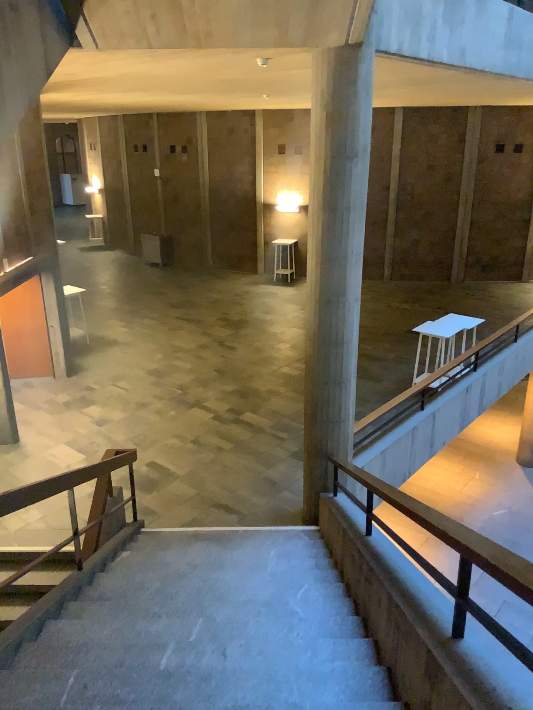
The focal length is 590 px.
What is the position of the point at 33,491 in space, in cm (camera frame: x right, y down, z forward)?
(-138, 85, 349)

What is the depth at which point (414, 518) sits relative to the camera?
247 cm

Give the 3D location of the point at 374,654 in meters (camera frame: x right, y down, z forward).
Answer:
(0.56, 1.58, 3.03)

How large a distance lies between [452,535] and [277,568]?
117 inches

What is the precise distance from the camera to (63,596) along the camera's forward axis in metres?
3.89

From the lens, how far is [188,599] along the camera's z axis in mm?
3959

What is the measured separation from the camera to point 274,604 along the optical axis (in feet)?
12.6

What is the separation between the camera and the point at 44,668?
2.91m

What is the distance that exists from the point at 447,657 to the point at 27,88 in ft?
13.1

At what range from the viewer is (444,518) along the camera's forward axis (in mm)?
2227

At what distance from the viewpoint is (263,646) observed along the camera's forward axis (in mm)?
3117

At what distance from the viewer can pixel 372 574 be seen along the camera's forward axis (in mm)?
3369

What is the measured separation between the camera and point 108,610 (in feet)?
12.3

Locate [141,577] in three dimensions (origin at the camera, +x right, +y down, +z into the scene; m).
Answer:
(-0.94, 1.75, 4.49)
